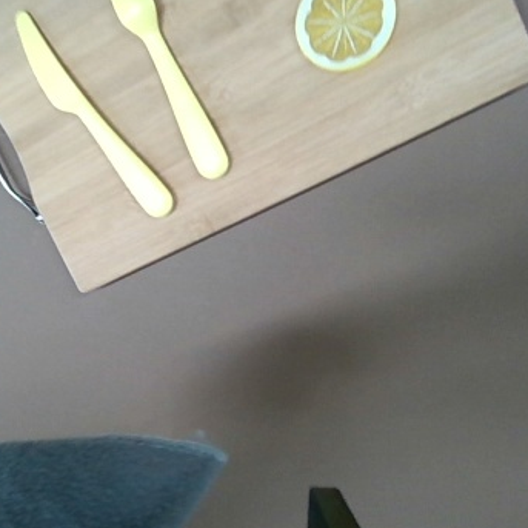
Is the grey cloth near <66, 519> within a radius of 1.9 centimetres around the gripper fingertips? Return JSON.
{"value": false}
